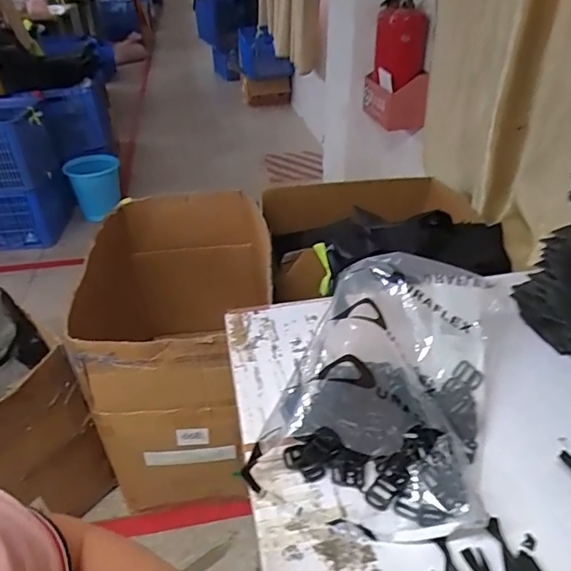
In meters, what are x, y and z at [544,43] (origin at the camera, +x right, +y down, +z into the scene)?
(0.614, -0.572, 1.165)

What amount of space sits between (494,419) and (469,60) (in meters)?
1.29

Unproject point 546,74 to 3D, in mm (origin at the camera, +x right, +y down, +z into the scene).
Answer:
(605, -488, 1140)

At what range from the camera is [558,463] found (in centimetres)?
53.9

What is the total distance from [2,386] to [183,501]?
1.677ft

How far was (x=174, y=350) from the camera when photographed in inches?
38.55

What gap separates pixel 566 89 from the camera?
1.08m

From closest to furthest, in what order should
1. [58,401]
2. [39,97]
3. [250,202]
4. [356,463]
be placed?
[356,463] < [58,401] < [250,202] < [39,97]

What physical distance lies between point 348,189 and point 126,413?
0.95 metres

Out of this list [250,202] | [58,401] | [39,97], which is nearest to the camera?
[58,401]

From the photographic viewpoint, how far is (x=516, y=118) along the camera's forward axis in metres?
1.27

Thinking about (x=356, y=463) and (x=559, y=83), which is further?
(x=559, y=83)

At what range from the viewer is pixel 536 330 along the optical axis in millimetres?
708

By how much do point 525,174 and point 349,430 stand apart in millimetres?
965

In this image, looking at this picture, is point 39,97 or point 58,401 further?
point 39,97

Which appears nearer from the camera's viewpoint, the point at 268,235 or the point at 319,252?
the point at 319,252

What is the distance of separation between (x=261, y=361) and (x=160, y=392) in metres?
0.44

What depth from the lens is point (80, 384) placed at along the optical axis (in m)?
1.07

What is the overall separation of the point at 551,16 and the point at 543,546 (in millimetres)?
1152

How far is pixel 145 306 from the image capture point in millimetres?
1783

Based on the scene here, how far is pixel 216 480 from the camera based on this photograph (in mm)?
1183

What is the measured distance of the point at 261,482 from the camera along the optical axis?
1.750ft

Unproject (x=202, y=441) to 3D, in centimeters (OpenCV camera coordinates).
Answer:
(-19.0, 35.7, 111.7)
